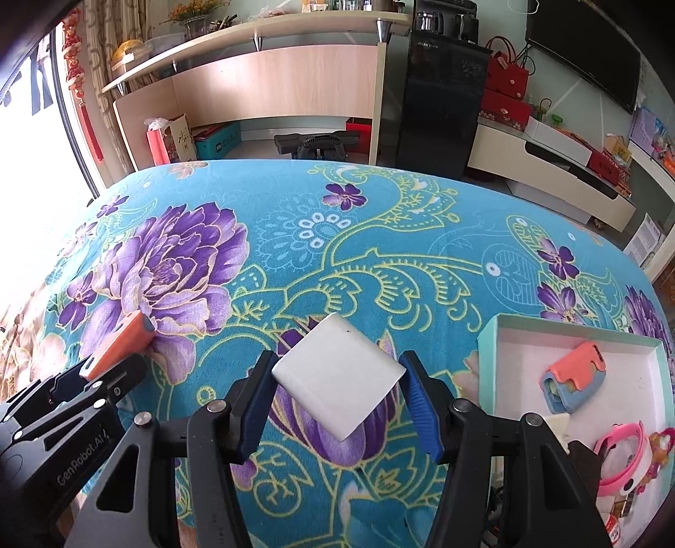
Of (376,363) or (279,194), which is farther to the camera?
(279,194)

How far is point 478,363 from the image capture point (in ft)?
0.495

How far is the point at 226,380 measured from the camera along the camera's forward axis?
0.144 metres

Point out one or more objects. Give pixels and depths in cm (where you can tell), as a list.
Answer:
- bedspread [338,253]: 20.4 cm
- toy [574,382]

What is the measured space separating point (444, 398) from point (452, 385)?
0.251 feet

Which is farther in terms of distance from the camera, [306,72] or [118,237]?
[306,72]

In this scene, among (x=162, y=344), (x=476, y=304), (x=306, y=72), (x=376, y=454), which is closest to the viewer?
(x=376, y=454)

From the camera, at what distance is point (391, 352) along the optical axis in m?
0.160

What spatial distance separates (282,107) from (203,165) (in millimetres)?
1072

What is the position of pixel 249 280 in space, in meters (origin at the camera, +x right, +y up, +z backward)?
(-0.065, 0.007, -0.189)

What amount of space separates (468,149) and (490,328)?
1.117 meters

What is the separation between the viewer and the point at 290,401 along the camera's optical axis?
5.50 inches

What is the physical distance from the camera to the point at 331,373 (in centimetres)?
9.8

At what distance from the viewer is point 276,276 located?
7.50 inches

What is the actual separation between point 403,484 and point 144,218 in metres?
0.364

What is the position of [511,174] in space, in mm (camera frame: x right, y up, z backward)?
(843, 556, -947)

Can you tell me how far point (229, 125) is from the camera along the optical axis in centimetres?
123.7

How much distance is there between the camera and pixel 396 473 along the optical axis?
4.47 inches
